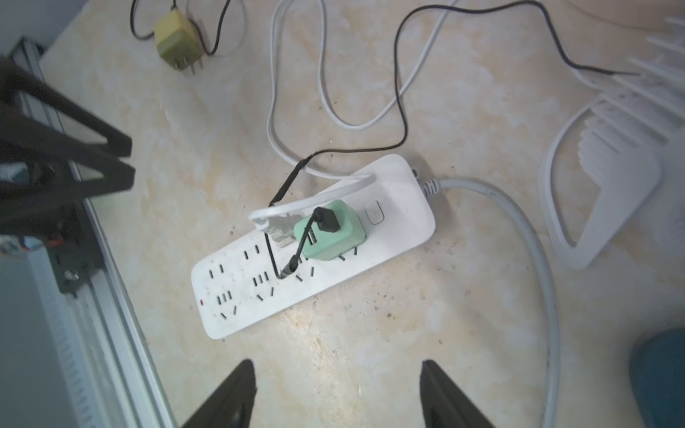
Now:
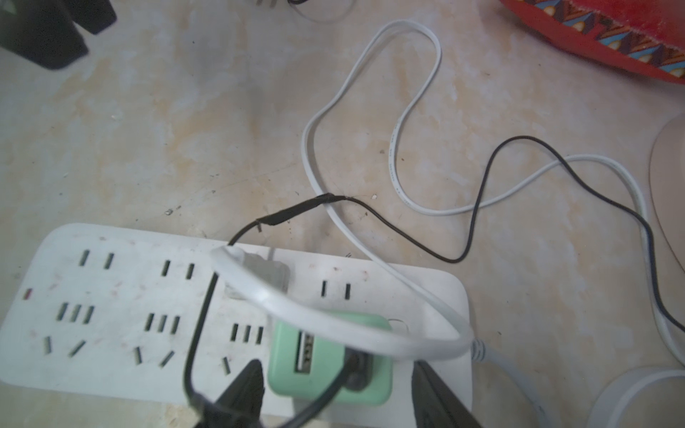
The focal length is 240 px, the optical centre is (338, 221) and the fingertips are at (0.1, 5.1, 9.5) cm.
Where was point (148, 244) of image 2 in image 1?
[231, 250]
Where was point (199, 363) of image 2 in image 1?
[286, 284]
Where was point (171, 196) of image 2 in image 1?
[227, 224]
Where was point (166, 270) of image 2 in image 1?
[246, 255]
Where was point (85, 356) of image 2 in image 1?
[239, 311]
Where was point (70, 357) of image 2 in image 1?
[235, 315]
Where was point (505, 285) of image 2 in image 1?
[444, 133]
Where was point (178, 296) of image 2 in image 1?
[259, 263]
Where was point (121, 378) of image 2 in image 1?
[260, 310]
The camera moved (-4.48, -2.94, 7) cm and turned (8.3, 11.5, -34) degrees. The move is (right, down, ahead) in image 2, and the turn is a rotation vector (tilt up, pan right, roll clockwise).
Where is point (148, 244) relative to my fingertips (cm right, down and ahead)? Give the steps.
In image 1: (231, 250)
Lens distortion: small
Without the rotation = (231, 250) rotated by (-8.3, -11.5, 34) degrees = (160, 200)
Shift in y = 200 − 244 = -44 px
Pixels from centre = 200 − 221 = -21 px
Depth = (focal length × move down − pixels from centre × move ahead) ÷ shift = (240 × (-2.94) − (-21) × 7) ÷ (-44) = (-705.6 − (-147)) ÷ (-44) = -558.6 ÷ (-44) = 12.7 cm
Right of the camera = (x − centre x) × depth ÷ focal length = (148 − 338) × 12.7 ÷ 240 = -10.1 cm
Down from the camera = (y − centre y) × depth ÷ focal length = (244 − 221) × 12.7 ÷ 240 = 1.2 cm
From the fingertips = (right, down, depth) − fingertips = (-10.1, 1.2, 12.7) − (0.1, 5.1, 9.5) = (-10.2, -3.9, 3.2) cm
Would the fingertips close on that exact spot? no
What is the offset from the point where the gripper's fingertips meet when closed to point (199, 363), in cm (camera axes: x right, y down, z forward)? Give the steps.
In image 1: (286, 284)
Lens distortion: small
Without the rotation = (286, 284) rotated by (-8.3, -11.5, 34) degrees = (191, 267)
Shift in y = 267 − 363 = -96 px
Pixels from centre = 267 − 221 = 46 px
Depth = (focal length × move down − pixels from centre × move ahead) ÷ shift = (240 × (-2.94) − 46 × 7) ÷ (-96) = (-705.6 − 322) ÷ (-96) = -1027.6 ÷ (-96) = 10.7 cm
Right of the camera ≈ -6.2 cm
Down from the camera ≈ 5.9 cm
From the fingertips = (right, down, depth) − fingertips = (-6.2, 5.9, 10.7) − (0.1, 5.1, 9.5) = (-6.3, 0.8, 1.2) cm
Would the fingertips close on that exact spot? no
